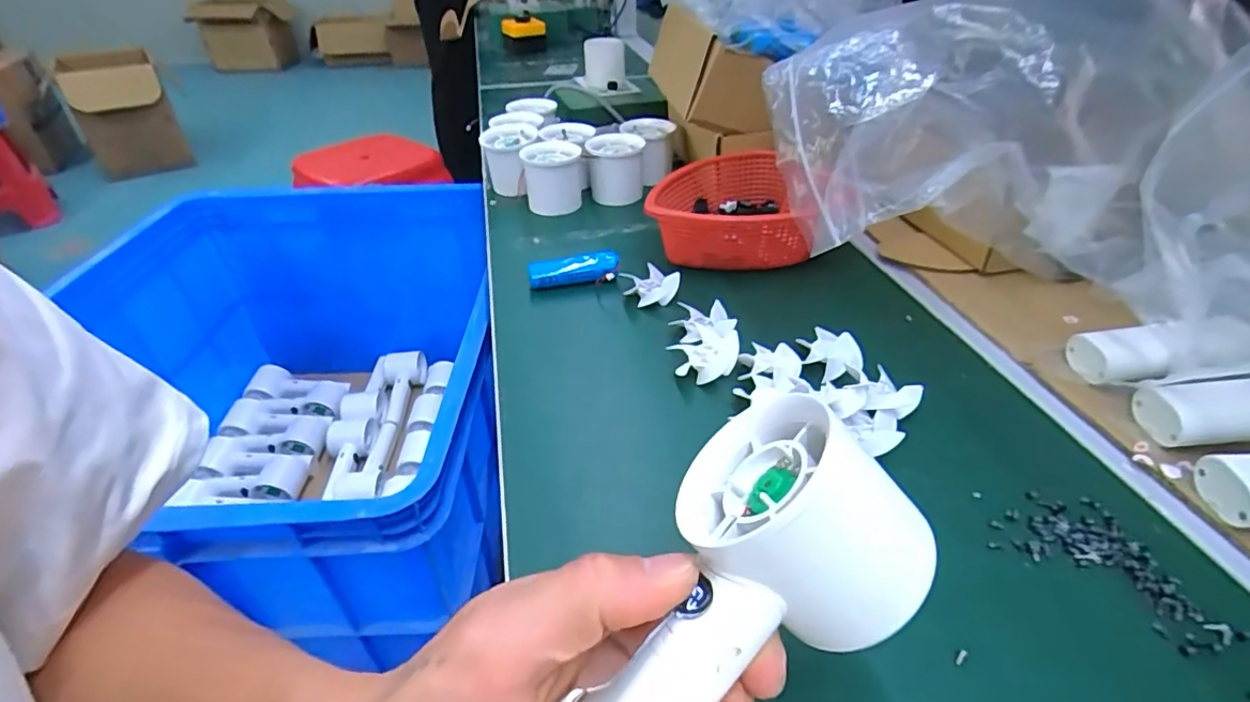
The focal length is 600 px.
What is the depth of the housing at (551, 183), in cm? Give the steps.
Edge pixels: (551, 140), (551, 217)
Physical size ≈ 7.2 cm
Size in the image = 217 - 140 = 77 px
Depth = focal length × physical size / size in the image = 600 × 7.2 / 77 = 56.1 cm
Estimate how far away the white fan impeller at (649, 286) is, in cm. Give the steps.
Edge pixels: (617, 278), (680, 278)
Physical size ≈ 4.6 cm
Size in the image = 680 - 617 = 63 px
Depth = focal length × physical size / size in the image = 600 × 4.6 / 63 = 43.8 cm
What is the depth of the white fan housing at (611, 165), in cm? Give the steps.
Edge pixels: (613, 132), (613, 207)
Physical size ≈ 7.2 cm
Size in the image = 207 - 132 = 75 px
Depth = focal length × physical size / size in the image = 600 × 7.2 / 75 = 57.6 cm
